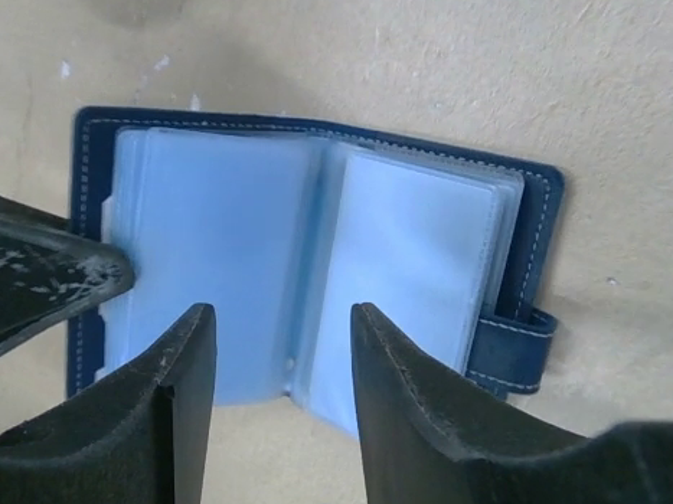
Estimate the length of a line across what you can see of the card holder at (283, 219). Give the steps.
Actual size ≈ 11.9 cm
Edges: (130, 256), (533, 295)
Size in pixels = √((533 - 130)² + (295 - 256)²) = 405 px
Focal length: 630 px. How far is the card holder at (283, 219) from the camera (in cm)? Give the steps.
Depth = focal length · actual size / size in pixels = 630 · 11.9 / 405 = 18.5 cm
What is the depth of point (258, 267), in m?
0.207
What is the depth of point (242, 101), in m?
0.224
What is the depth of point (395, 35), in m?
0.191
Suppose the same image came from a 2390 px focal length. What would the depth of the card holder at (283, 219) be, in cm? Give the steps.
Depth = focal length · actual size / size in pixels = 2390 · 11.9 / 405 = 70.2 cm
